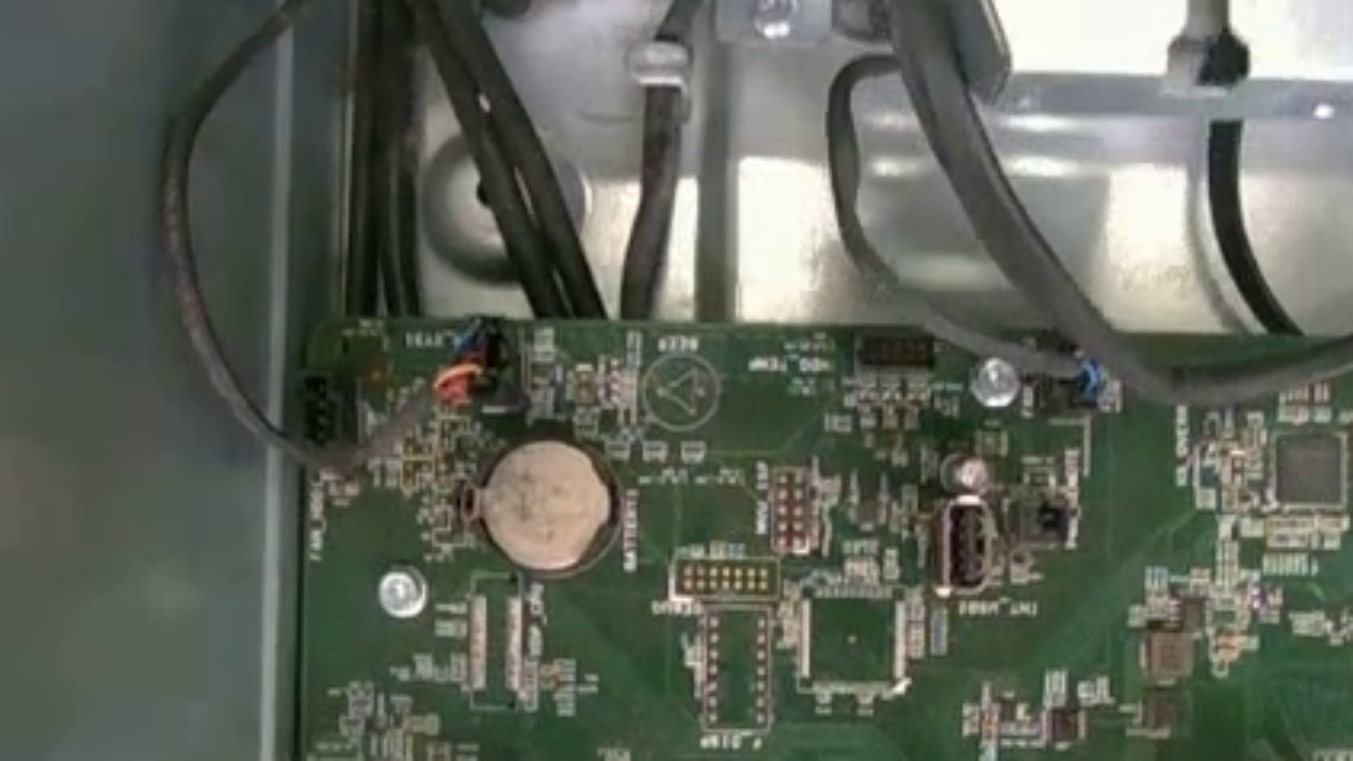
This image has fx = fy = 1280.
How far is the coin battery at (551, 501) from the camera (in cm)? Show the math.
Real span ~ 2.0 cm
Endpoints: (501, 552), (594, 459)
Apparent span = sqrt((594 - 501)**2 + (552 - 459)**2) = 132 px
Distance from the camera = focal length * real span / apparent span = 1280 * 2.0 / 132 = 19.4 cm
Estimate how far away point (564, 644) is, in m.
0.204
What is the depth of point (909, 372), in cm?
20.3
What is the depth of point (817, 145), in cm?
22.0
